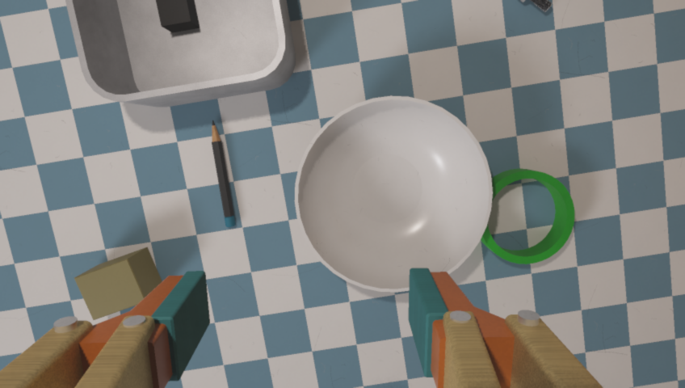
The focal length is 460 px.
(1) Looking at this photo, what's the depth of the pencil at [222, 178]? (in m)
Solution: 0.444
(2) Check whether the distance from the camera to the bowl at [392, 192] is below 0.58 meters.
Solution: Yes.
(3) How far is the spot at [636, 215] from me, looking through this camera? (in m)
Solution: 0.461
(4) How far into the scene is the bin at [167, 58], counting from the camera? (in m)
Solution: 0.435
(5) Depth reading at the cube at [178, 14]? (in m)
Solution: 0.404
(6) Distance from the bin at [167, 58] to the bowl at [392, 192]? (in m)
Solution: 0.252
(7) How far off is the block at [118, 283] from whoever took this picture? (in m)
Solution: 0.421
